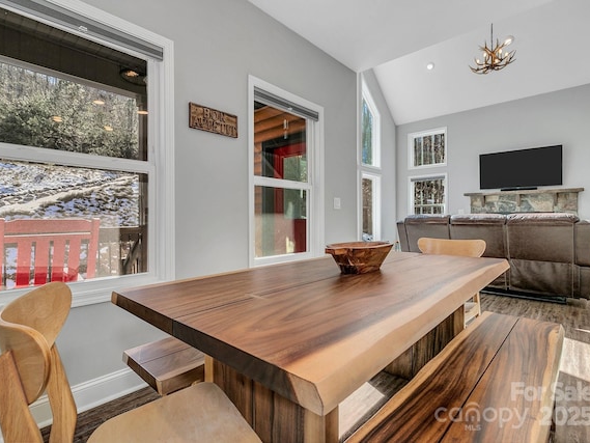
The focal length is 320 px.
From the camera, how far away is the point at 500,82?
243 inches

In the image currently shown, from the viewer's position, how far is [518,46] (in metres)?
5.42

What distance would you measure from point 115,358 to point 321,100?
2823 millimetres

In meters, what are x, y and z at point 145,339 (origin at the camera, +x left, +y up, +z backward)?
(0.89, -0.71, -1.86)

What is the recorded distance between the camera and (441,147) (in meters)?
7.41

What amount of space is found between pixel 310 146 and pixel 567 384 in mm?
2625

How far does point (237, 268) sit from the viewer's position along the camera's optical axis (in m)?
2.42

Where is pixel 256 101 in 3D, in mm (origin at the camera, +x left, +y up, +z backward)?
(325, 1010, -2638)

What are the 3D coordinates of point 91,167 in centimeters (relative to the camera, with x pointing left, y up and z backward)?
(112, 30, -171)

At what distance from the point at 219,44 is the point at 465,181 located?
6382 millimetres

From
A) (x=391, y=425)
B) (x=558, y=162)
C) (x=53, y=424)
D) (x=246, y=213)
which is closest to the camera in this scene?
(x=53, y=424)

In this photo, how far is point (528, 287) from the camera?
3575 millimetres

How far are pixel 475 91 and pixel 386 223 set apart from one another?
320 centimetres

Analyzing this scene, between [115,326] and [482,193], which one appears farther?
[482,193]

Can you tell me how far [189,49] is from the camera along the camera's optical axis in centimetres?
208

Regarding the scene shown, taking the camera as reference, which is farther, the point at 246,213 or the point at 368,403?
the point at 246,213

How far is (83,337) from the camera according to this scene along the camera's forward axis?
5.31ft

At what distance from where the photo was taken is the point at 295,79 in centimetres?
293

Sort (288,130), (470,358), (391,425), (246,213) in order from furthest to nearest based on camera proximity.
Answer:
(288,130)
(246,213)
(470,358)
(391,425)

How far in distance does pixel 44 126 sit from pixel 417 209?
7.54 m

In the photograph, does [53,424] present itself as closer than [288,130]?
Yes

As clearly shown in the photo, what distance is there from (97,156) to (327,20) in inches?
85.3

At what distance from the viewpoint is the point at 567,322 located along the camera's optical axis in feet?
9.54
